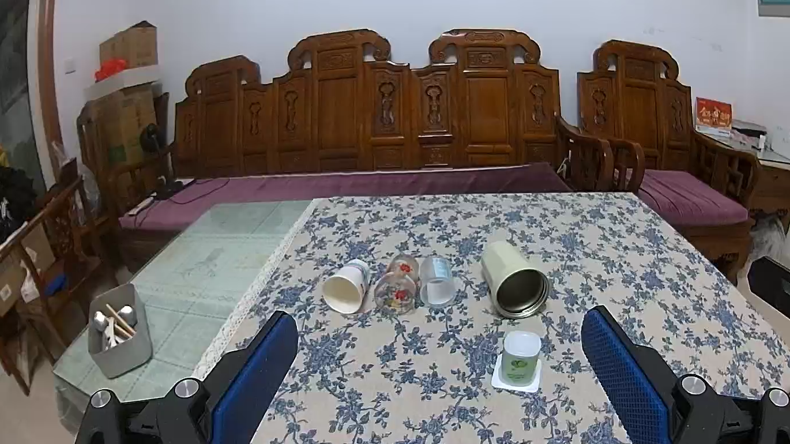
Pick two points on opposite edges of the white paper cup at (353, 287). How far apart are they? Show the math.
Physical span ≈ 6.5 cm
Endpoints: (330, 276), (366, 294)
Apparent span = √((366 − 330)² + (294 − 276)²) = 40 px
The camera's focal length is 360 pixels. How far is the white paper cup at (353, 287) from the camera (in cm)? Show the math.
Distance = focal length × physical span ÷ apparent span = 360 × 6.5 ÷ 40 = 58.5 cm
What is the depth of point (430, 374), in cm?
44.3
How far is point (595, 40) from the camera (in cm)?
151.0
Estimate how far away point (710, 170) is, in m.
1.400
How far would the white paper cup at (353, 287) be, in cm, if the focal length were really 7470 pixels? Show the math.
Distance = focal length × physical span ÷ apparent span = 7470 × 6.5 ÷ 40 = 1213.9 cm
